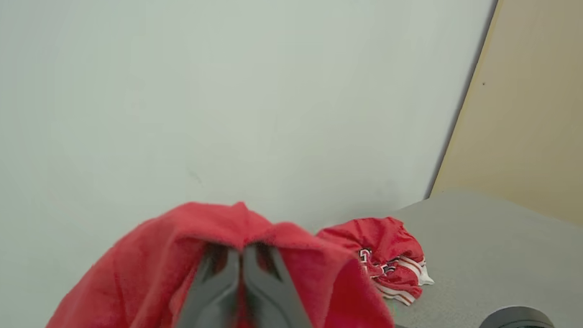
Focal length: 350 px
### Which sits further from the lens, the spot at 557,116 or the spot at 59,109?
The spot at 557,116.

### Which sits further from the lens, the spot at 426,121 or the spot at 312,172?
The spot at 426,121.

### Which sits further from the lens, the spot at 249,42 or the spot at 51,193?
The spot at 249,42.

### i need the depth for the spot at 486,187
Approximately 165.6 cm.

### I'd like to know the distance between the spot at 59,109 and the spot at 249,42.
Approximately 37.7 cm.

